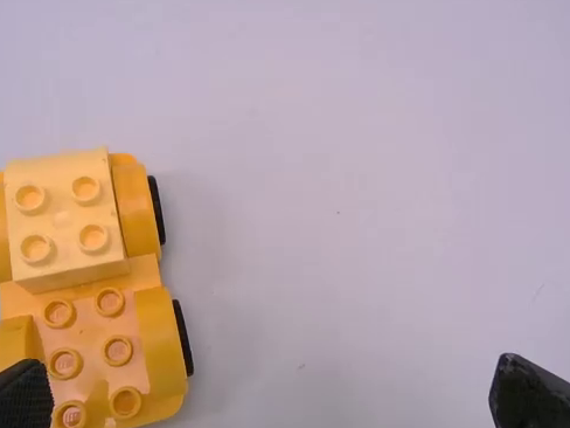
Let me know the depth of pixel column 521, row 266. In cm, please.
Maybe 21.5cm.

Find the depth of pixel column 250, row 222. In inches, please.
Approximately 7.6in.

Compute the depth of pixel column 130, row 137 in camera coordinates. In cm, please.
It's 19.4cm away.

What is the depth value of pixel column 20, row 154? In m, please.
Close to 0.180m.

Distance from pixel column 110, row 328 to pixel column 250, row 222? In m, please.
Best guess: 0.072m.

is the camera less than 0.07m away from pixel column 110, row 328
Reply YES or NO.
NO.

